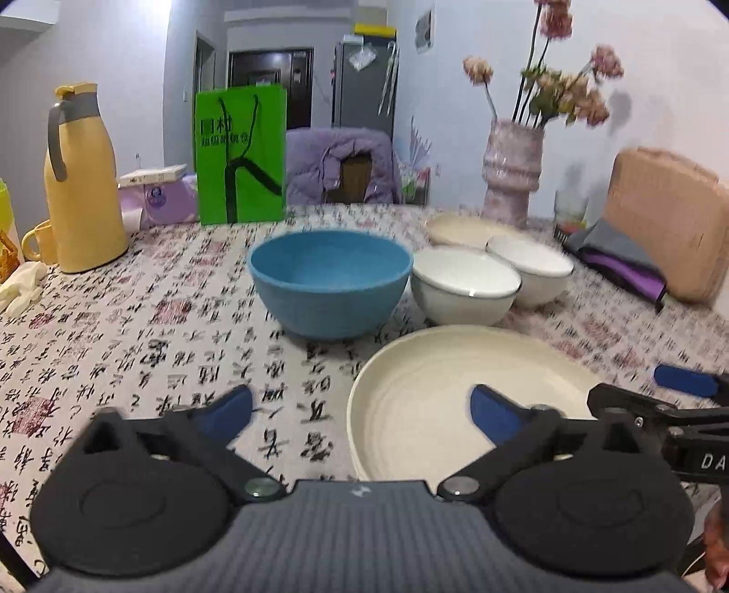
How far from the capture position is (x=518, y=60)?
3.363 ft

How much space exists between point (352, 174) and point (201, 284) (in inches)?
39.62

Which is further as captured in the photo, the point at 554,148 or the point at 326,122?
the point at 326,122

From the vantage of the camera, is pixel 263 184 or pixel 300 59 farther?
pixel 300 59

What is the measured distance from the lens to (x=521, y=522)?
0.045m

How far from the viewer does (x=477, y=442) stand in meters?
0.210

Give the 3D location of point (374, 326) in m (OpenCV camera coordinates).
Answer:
(0.010, 0.020, 0.296)

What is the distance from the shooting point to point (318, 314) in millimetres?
263

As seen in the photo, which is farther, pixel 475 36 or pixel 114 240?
pixel 475 36

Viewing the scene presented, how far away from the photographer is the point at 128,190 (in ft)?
1.846

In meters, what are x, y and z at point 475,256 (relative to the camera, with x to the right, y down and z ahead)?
(0.128, -0.054, 0.370)

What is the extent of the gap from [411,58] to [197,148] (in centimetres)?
248.8

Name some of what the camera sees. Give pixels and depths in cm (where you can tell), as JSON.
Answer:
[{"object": "blue bowl", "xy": [330, 283]}, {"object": "top cream plate", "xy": [437, 397], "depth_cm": 24.8}]

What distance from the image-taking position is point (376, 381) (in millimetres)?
232

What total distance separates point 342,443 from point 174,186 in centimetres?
63.0

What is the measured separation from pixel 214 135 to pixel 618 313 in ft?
2.450

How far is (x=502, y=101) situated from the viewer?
1215 millimetres

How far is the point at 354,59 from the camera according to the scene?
2.555 m
